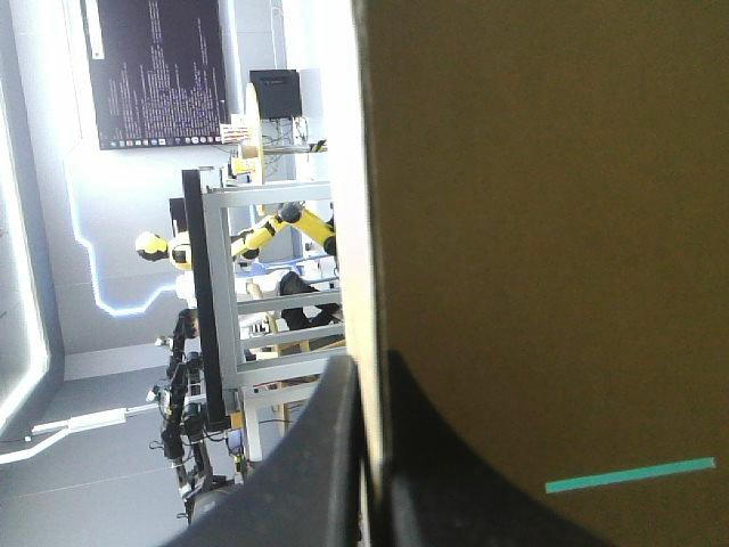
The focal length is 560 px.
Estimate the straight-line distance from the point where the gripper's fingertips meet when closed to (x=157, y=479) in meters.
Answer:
4.641

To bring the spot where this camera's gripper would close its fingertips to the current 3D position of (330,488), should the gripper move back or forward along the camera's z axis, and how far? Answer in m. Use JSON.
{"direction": "back", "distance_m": 0.050}

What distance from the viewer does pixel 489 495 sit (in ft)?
0.221

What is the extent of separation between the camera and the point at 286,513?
65 mm

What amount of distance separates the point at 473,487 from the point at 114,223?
577.2 cm

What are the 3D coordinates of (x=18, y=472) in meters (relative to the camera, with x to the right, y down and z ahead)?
(-2.573, 1.713, 4.291)

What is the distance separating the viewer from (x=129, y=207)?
5.360m

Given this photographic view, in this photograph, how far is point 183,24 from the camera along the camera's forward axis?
521.5 cm

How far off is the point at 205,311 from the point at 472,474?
1833mm

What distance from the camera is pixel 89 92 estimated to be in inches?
200.94

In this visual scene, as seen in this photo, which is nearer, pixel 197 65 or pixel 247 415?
pixel 247 415

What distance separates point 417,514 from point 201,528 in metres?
0.024

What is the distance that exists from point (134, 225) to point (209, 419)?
394.9 centimetres

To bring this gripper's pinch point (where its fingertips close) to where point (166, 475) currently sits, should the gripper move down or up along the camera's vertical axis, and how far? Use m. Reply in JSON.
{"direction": "down", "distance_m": 1.676}

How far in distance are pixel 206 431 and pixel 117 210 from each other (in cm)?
391.2

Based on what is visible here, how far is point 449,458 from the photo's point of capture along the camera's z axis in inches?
3.01

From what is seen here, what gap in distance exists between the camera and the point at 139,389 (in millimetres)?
5232

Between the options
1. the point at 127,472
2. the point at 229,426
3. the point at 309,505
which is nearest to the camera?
the point at 309,505

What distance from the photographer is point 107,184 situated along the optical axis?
17.283 feet

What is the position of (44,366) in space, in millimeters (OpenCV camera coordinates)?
(-2799, 1075, 5061)

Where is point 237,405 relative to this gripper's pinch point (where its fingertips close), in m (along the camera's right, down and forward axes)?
(-0.430, 0.528, 1.861)

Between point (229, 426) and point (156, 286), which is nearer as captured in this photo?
point (229, 426)

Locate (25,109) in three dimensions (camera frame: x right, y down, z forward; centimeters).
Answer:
(-294.6, -119.8, 502.1)

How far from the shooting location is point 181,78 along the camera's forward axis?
528.3 cm

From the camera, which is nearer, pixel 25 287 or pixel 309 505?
pixel 309 505

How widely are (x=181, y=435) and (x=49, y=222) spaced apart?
396.1 centimetres

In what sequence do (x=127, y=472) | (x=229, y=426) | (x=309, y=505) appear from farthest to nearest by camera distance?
(x=127, y=472)
(x=229, y=426)
(x=309, y=505)
